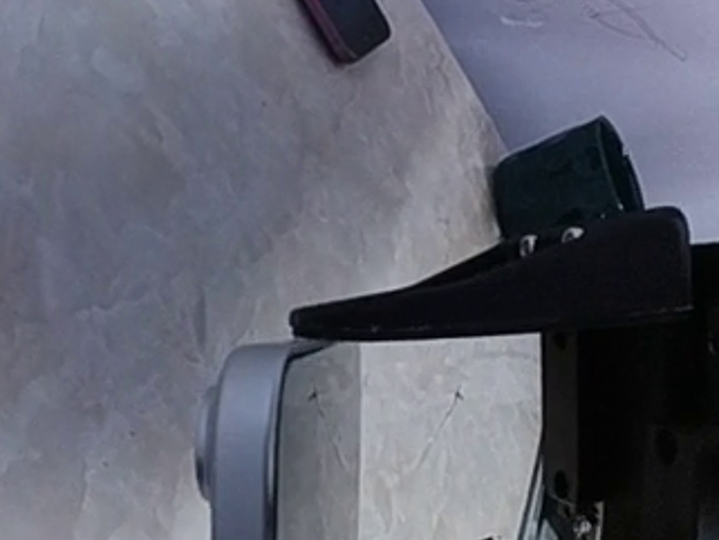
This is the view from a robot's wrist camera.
From where the picture was taken, the spot at pixel 652,364 is about 0.170 meters away.
Relative to the camera, the spot at pixel 706,225 is deeper than the spot at pixel 498,292 by 0.515 meters.
Of the spot at pixel 599,487 and the spot at pixel 220,433, the one farther from the camera is the spot at pixel 599,487.
